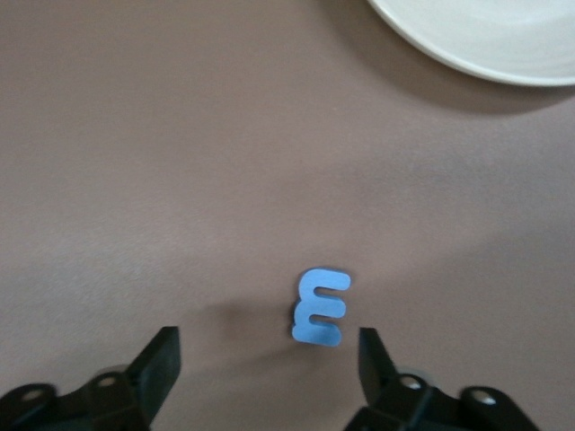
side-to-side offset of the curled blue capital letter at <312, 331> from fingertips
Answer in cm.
right: 2.1 centimetres
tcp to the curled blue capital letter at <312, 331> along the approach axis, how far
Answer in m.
0.007 metres
